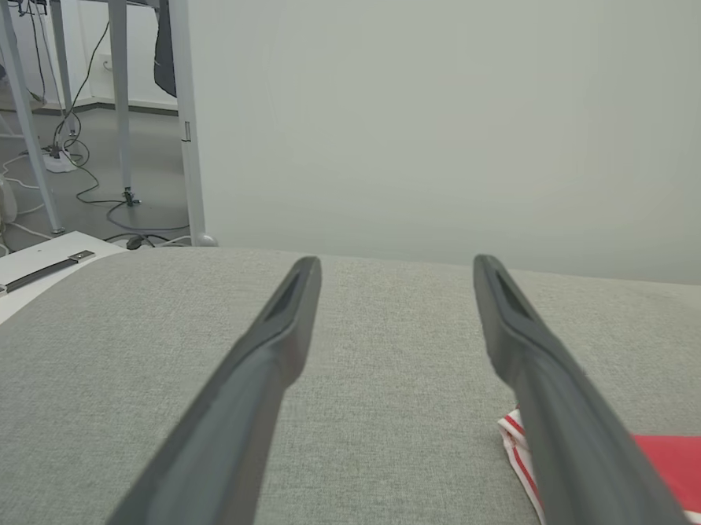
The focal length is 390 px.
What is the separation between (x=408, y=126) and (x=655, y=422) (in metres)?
0.474

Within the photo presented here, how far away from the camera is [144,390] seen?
0.886 feet

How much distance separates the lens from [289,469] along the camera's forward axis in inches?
8.95

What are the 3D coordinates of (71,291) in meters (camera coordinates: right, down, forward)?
(-0.264, 0.027, 0.379)

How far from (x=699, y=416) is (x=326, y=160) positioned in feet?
1.783

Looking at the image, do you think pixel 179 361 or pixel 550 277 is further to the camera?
pixel 550 277

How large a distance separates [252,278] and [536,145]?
468 mm

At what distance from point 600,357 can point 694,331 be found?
15.2cm

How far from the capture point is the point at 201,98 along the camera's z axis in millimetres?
595

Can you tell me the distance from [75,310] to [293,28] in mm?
445

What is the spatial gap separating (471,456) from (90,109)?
9.699ft

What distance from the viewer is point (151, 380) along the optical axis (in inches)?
10.96

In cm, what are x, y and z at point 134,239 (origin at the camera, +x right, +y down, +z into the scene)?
(-54.4, -6.0, 100.2)

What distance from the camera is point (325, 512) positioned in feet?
0.685

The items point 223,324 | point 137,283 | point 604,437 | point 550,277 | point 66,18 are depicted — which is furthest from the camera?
point 66,18

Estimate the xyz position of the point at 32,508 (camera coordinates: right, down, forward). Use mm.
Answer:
(-162, 126, 203)

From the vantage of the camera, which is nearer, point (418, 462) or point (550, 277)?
point (418, 462)

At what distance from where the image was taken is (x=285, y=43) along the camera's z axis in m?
0.542

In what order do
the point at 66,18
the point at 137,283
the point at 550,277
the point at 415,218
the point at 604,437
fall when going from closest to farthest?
1. the point at 604,437
2. the point at 137,283
3. the point at 550,277
4. the point at 415,218
5. the point at 66,18

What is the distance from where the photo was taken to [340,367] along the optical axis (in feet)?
0.966

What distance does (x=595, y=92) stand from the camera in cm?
52.1

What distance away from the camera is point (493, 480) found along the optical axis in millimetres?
227

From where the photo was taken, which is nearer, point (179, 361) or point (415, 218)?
point (179, 361)
